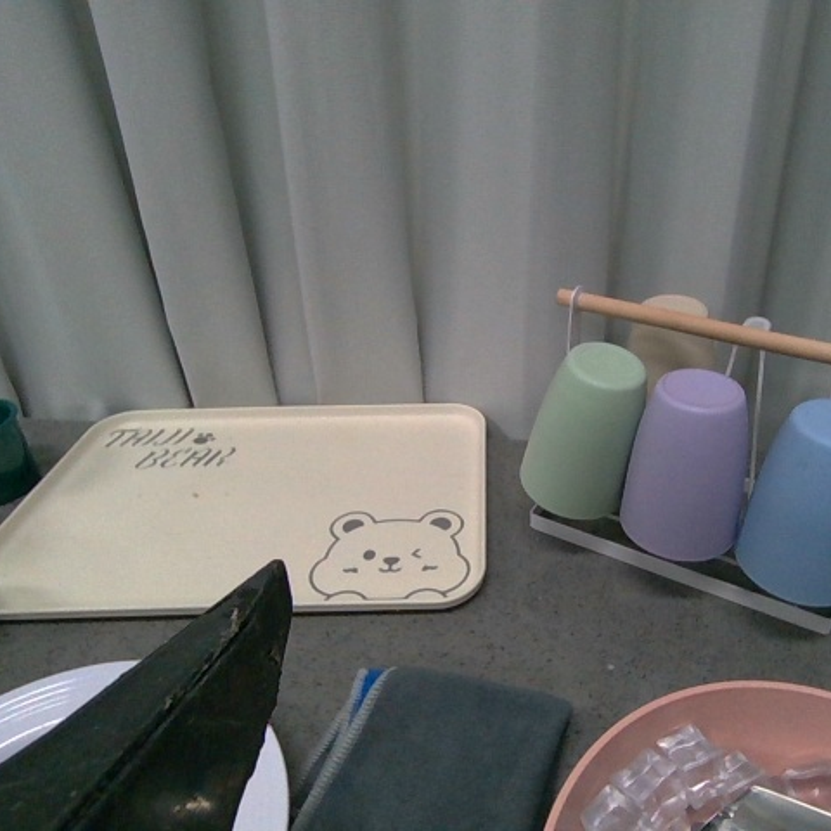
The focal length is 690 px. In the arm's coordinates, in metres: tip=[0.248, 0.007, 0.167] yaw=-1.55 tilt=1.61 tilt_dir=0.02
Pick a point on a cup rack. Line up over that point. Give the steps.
Cup rack: pixel (745, 331)
Going straight down, the gripper lands: below the image
Error right in the image ~ 0.153 m
Error up in the image ~ 0.371 m
Image right, in the arm's axes = (cos(yaw), sin(yaw)) = (cos(-1.55), sin(-1.55)) = (0.021, -1.000)
Image up, in the arm's axes = (-sin(yaw), cos(yaw)) = (1.000, 0.021)
Move = error right * image right + error up * image up = 0.153 * (0.021, -1.000) + 0.371 * (1.000, 0.021) = (0.374, -0.145) m
Goal = tip + move = (0.248, 0.007) + (0.374, -0.145) = (0.622, -0.138) m
Length of the move = sqrt(0.374**2 + (-0.145)**2) = 0.401 m
Lined up before moving (within 0.02 m)? 0.401 >= 0.02, so no
